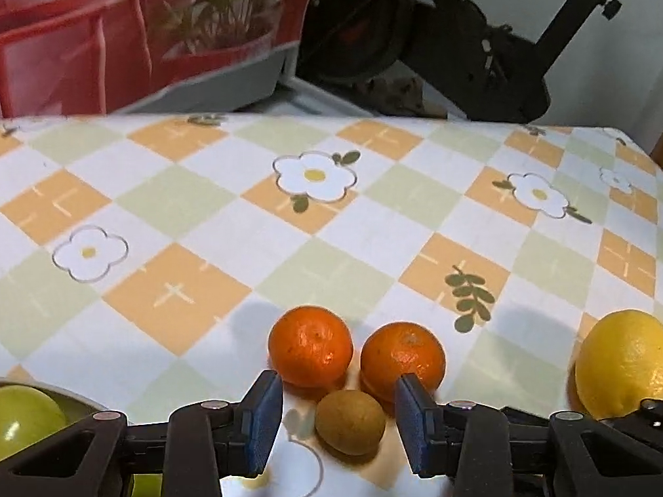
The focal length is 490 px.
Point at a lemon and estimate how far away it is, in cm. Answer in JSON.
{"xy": [628, 358], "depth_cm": 20.2}
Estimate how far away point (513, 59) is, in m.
1.019
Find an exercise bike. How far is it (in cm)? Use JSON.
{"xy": [366, 18], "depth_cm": 115.8}
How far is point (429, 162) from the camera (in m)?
0.369
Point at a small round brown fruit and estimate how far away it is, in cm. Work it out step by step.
Position in the image: (347, 420)
Edges: (315, 422), (385, 422)
Apparent span = 385 - 315 = 70 px
Actual span ~ 2.8 cm
Depth = focal length * actual span / apparent span = 490 * 2.8 / 70 = 19.6 cm
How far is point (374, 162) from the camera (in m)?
0.353
